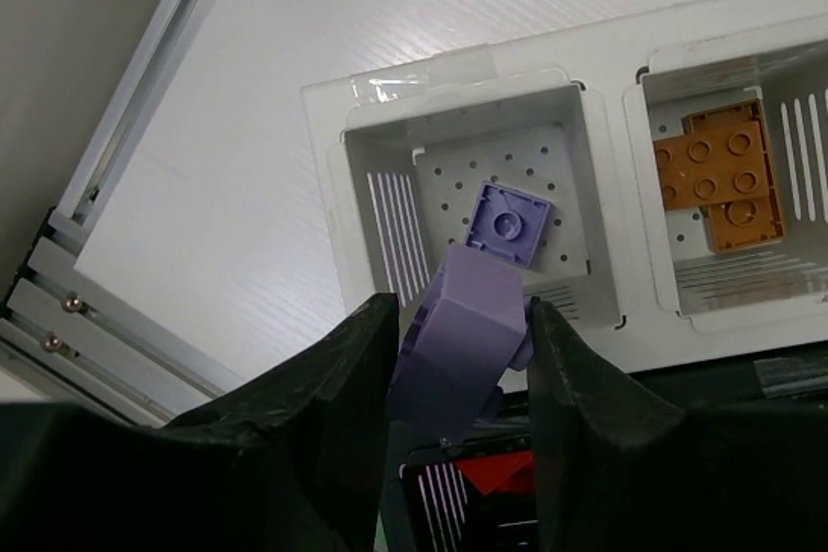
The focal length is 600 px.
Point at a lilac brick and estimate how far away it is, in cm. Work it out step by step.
Location: (510, 216)
Endpoints: (474, 213), (540, 235)
Apparent span = √((540 - 474)² + (235 - 213)²) = 70 px
Actual span ≈ 3.2 cm
Depth = focal length × actual span / apparent span = 600 × 3.2 / 70 = 27.4 cm
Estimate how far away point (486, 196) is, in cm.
27.2
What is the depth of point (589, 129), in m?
0.18
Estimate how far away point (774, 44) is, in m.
0.17
